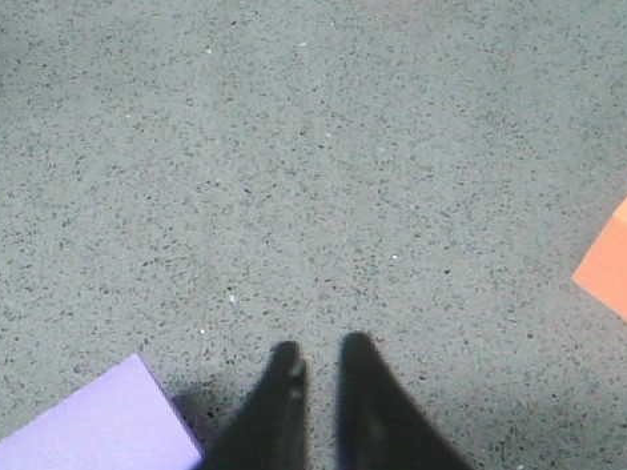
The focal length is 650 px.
Query: Work out how far the point at (313, 128) is from the camera's viewpoint. In cm, please. Roughly is fine.
Result: about 37 centimetres
Query: Report the depth value at the point at (459, 72). In cm, please. Roughly is fine.
Result: about 39 centimetres
Query: What depth would a depth sensor at the camera report for the point at (408, 212) in cm? Roughly is fine.
Result: about 35 centimetres
Query: How far is the point at (209, 35) from where the picture was taken in cm? Roughly is fine.
Result: about 41 centimetres
Query: how far away is the point at (408, 212) from the point at (309, 33)
In cm, please. Roughly is fine.
Result: about 14 centimetres
Query: 20 centimetres: is the point at (309, 33) farther than that from the camera?
Result: yes
Query: From the camera, how far is the point at (555, 105) in cm? Roughly is fine.
Result: about 38 centimetres
Query: Find the distance between the point at (555, 105) and the point at (195, 396). In cm, please. Roughly is fine.
Result: about 26 centimetres
